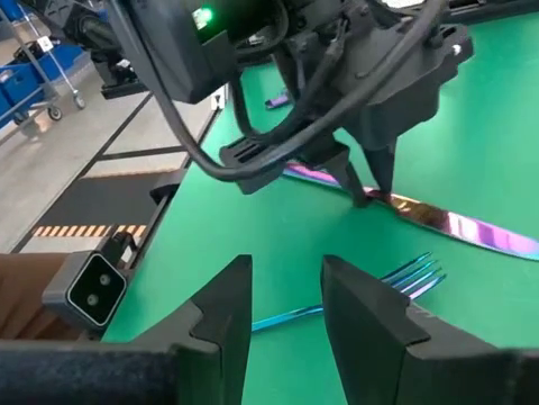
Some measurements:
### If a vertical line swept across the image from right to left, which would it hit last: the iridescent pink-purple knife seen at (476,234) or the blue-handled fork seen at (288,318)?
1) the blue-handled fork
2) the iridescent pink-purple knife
1) the blue-handled fork

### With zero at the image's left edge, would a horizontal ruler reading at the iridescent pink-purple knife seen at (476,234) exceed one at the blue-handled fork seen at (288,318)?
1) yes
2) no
1) yes

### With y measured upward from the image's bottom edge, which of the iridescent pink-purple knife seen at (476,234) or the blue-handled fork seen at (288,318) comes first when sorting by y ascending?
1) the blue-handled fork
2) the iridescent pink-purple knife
1) the blue-handled fork

